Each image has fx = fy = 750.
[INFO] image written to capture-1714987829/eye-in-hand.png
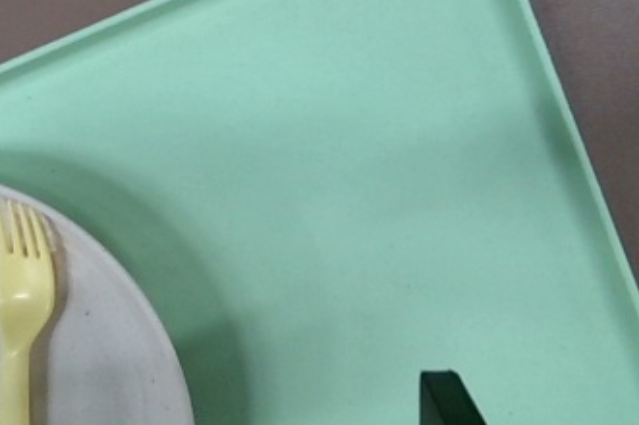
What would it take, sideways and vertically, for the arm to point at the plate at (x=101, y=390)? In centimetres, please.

4.9 left and 6.2 down

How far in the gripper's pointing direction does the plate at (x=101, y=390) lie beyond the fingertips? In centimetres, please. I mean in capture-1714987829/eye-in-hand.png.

12.1

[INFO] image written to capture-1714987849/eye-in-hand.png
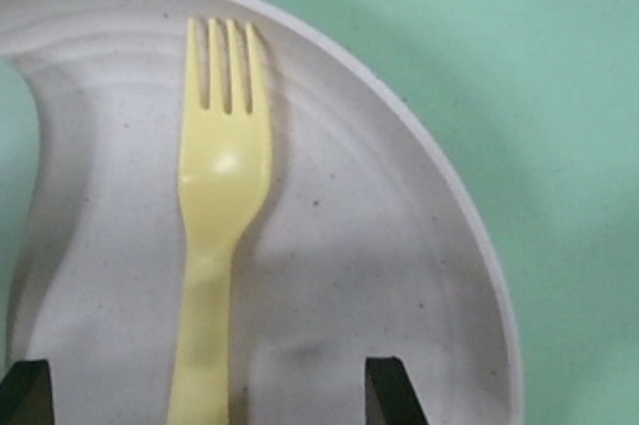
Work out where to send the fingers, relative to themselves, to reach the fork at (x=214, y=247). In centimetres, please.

0.0 right, 2.3 up and 3.0 forward

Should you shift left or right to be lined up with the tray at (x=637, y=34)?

right

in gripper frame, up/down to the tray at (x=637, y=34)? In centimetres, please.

7.7 up

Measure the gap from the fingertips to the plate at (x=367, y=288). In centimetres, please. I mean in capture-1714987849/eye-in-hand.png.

5.0

